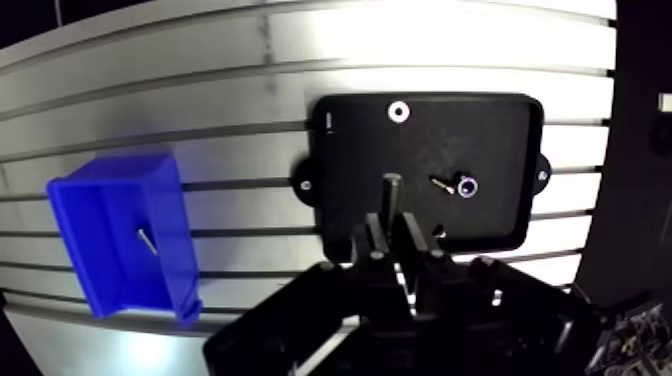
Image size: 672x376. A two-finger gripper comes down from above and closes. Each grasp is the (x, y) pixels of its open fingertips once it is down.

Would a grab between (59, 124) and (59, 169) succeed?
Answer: No

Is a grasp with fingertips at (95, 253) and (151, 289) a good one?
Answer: No

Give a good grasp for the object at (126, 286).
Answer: [[151, 240], [197, 243]]

